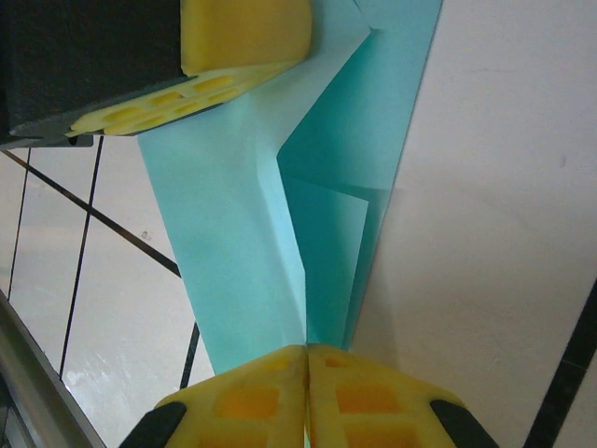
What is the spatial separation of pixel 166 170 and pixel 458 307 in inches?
4.52

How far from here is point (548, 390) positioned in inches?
2.73

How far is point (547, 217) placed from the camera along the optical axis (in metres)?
0.070

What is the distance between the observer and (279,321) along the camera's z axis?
0.109m

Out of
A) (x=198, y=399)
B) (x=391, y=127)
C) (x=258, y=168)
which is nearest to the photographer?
(x=198, y=399)

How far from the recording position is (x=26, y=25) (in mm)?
65

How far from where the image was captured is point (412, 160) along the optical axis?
8.6cm

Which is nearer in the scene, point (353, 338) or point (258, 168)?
point (353, 338)

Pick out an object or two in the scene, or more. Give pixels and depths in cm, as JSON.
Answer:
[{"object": "paper", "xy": [232, 243], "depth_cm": 12.2}]

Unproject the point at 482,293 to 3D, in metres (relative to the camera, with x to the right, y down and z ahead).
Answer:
(0.039, 0.014, 0.077)

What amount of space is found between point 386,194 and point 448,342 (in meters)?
0.036

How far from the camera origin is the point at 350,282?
94 millimetres

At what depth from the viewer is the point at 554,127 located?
7.0 cm

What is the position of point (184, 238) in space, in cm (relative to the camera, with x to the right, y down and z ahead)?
(-4.2, 0.4, 13.7)

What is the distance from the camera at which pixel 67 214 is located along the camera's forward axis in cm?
20.5

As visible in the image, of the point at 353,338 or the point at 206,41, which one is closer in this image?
the point at 206,41

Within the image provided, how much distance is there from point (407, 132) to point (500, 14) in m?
0.029

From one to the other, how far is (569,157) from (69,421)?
25.1cm
